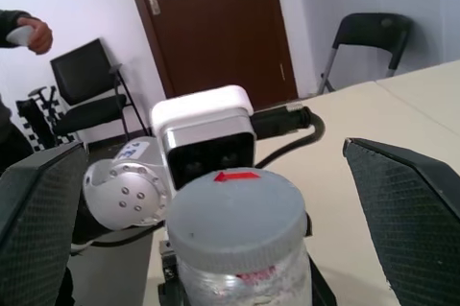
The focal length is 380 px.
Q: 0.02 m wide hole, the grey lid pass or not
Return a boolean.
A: False
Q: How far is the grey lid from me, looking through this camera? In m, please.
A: 0.128 m.
